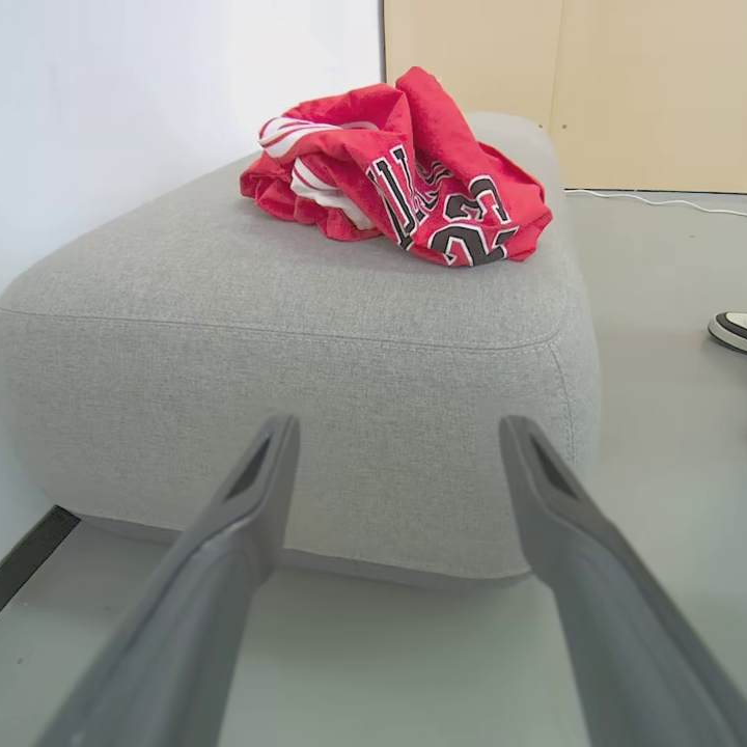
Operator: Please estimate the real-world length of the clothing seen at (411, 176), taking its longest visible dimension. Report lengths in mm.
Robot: Maybe 243 millimetres.
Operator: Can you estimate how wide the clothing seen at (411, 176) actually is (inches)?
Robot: Somewhere near 5.5 inches.
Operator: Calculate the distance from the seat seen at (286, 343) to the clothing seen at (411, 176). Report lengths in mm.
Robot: I get 156 millimetres.
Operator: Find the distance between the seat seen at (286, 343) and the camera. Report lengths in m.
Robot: 0.364 metres, roughly.
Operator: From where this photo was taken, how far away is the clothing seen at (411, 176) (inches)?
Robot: It's roughly 15.1 inches from the lens.
